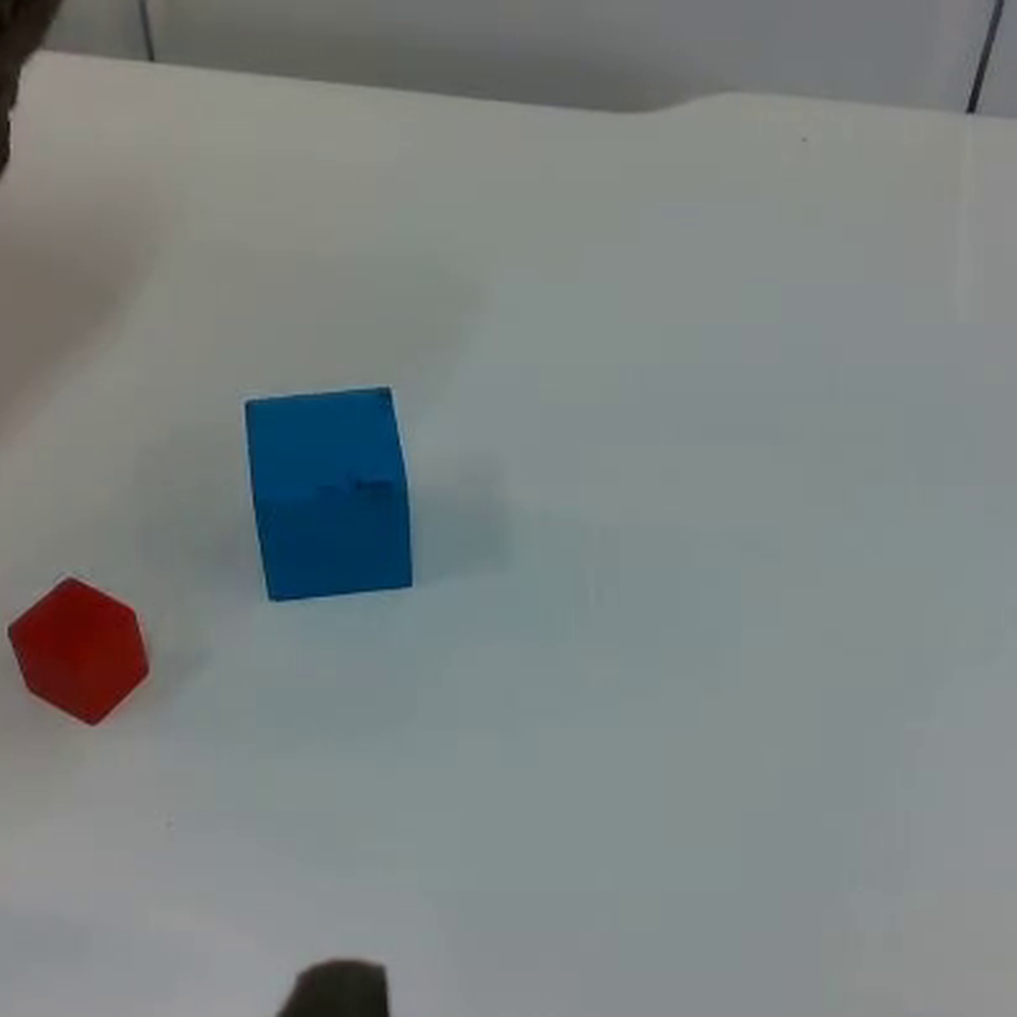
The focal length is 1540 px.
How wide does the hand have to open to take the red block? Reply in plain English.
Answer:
roughly 3.9 centimetres
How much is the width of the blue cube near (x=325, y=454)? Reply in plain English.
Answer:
It measures about 4.8 centimetres.
